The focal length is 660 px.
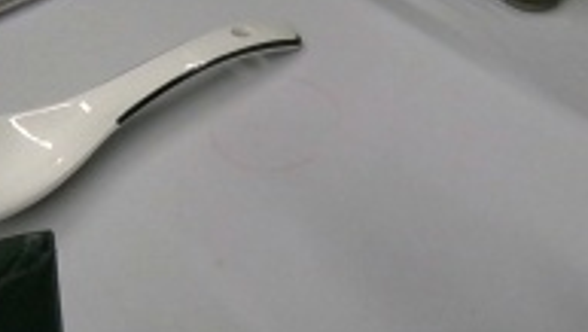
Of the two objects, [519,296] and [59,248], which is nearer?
[519,296]

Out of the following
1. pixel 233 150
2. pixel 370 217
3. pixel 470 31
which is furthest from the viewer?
pixel 470 31

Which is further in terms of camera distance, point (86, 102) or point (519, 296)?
point (86, 102)

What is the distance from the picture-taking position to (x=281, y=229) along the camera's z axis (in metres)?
0.17

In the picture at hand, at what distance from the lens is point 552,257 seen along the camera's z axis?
0.16 meters

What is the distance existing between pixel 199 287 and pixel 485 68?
113mm

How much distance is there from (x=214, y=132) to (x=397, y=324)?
0.08 meters

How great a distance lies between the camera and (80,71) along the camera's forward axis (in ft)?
0.74

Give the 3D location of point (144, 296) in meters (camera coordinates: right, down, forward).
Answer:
(-0.037, 0.033, 0.164)

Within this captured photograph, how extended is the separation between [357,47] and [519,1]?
0.190 ft

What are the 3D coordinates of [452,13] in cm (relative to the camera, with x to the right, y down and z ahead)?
(5.4, -5.2, 22.9)

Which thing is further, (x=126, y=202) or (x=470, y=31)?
(x=470, y=31)

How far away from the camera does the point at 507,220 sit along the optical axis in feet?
0.56

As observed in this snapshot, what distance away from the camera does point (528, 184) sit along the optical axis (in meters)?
0.18

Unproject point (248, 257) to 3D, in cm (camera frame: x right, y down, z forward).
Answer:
(-1.2, 2.4, 17.0)

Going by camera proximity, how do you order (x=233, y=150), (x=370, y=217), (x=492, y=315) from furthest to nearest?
(x=233, y=150) → (x=370, y=217) → (x=492, y=315)

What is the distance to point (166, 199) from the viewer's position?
0.18 m

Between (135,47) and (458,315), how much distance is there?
0.14m

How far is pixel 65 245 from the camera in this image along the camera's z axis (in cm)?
17.7

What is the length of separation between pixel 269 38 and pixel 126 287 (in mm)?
96

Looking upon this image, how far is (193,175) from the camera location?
190mm

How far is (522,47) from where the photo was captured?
0.702 ft

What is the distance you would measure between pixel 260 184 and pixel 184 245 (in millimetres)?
28
